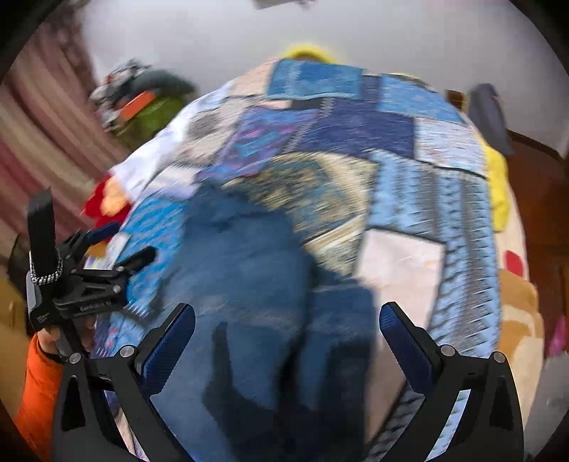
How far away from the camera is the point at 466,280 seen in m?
0.163

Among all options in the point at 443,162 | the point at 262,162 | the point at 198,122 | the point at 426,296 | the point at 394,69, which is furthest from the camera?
the point at 394,69

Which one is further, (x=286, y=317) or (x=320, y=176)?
(x=320, y=176)

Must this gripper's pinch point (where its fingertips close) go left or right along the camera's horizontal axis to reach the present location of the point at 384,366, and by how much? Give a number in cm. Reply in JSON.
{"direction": "right", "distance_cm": 8.1}

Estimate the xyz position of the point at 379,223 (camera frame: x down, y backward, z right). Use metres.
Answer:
(-0.018, -0.232, 0.105)

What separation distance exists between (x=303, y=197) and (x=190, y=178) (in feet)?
0.994

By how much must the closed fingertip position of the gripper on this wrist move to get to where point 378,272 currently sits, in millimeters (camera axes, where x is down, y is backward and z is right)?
(-3, -83, 94)

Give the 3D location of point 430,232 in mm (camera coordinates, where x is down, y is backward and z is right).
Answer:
(-8, -203, 159)

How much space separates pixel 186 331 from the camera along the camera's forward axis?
95 millimetres

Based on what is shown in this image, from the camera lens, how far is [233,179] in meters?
0.363

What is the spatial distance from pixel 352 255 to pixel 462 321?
14.3 centimetres

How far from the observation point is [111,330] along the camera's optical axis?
0.335 m

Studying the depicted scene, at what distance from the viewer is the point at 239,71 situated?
113.3 cm

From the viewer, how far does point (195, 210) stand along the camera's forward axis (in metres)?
0.269

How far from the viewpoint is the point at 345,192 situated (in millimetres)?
259

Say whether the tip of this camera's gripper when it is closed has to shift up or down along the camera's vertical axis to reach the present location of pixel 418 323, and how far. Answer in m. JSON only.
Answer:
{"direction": "down", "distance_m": 0.044}

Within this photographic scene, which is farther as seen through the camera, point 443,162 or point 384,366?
point 443,162

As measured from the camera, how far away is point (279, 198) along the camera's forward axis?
291 mm

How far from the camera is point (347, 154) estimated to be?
0.288 meters

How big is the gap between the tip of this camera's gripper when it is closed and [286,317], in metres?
0.022

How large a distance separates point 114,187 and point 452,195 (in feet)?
2.725

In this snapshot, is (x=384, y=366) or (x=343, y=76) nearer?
(x=384, y=366)

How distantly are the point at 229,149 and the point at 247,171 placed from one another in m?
0.165

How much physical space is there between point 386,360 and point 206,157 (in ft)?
1.714

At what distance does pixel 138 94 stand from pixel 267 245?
1.642 metres

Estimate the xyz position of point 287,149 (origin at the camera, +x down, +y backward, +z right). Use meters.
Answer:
(-0.151, -0.345, 0.001)

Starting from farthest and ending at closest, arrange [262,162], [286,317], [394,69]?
[394,69], [262,162], [286,317]
